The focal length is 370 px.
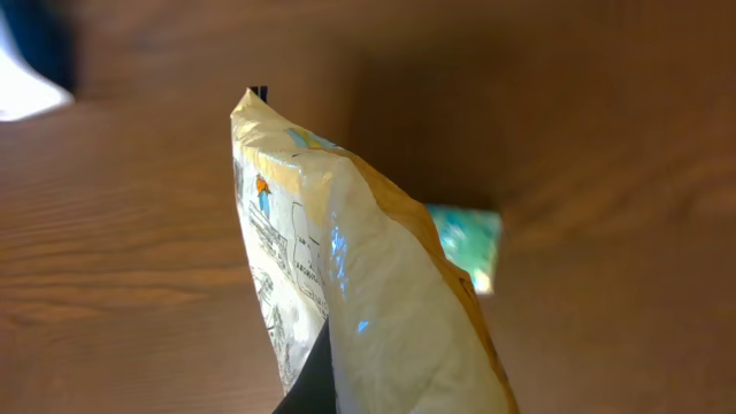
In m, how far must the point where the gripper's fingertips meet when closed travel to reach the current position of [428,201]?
0.197

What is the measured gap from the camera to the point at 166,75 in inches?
13.38

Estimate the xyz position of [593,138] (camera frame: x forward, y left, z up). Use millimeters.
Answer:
(263, -163, 47)

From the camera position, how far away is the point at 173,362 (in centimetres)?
31.4

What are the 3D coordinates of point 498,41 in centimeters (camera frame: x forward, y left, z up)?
(28.2, -10.2, 12.4)

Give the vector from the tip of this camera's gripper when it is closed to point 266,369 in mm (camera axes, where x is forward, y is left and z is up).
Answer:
(202, 78, -96)

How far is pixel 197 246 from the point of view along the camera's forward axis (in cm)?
31.8

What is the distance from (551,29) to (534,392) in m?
0.262

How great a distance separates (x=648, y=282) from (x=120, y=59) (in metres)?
0.476

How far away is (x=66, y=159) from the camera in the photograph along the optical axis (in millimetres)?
354

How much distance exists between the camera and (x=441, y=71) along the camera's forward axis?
0.949 feet

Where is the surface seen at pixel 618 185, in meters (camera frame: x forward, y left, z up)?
(0.257, -0.176, 0.014)

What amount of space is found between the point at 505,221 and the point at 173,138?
0.290 metres

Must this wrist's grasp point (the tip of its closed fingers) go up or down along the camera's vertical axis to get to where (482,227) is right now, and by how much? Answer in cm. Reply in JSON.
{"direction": "up", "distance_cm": 2.1}

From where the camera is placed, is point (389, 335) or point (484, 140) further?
point (484, 140)

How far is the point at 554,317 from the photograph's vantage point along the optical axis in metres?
0.258

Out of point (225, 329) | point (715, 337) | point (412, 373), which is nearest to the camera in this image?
point (412, 373)

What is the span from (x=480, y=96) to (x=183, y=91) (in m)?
0.257

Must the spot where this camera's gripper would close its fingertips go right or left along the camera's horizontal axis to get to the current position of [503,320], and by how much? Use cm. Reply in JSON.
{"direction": "right", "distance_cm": 9.9}

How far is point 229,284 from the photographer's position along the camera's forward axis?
309 millimetres

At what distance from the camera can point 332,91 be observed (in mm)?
306

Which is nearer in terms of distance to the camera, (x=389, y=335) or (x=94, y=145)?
(x=389, y=335)

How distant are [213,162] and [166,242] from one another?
0.081m

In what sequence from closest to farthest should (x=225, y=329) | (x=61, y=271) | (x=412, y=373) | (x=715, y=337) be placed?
1. (x=412, y=373)
2. (x=715, y=337)
3. (x=225, y=329)
4. (x=61, y=271)

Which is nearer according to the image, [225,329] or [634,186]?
[634,186]

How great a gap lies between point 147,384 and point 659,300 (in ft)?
1.310

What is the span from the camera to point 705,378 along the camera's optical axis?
23.8 cm
